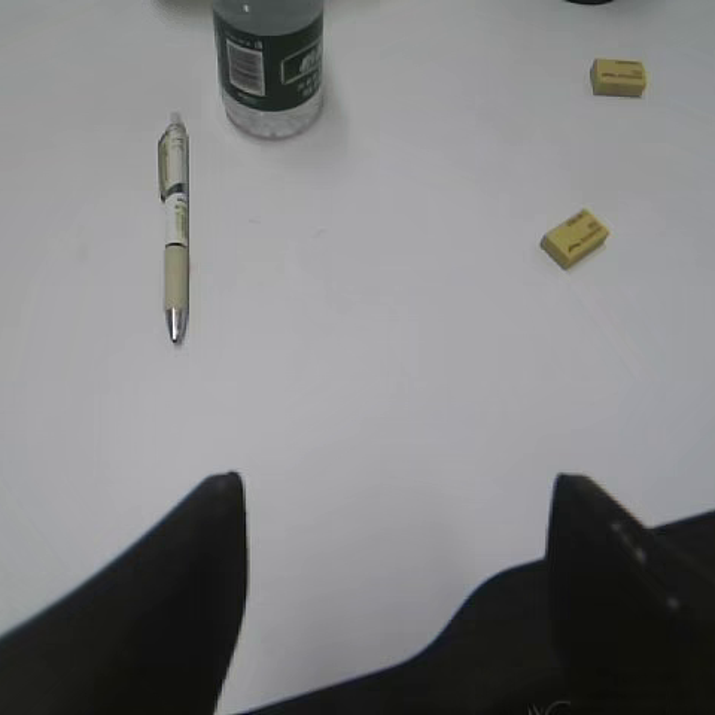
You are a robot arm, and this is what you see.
Prompt: Would taping a card over the right half of the image leave the yellow eraser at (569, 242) mostly uncovered?
(A) no
(B) yes
Response: A

Prompt: Facing the lens head-on, would the yellow eraser be off to your left or right?
(A) left
(B) right
Response: A

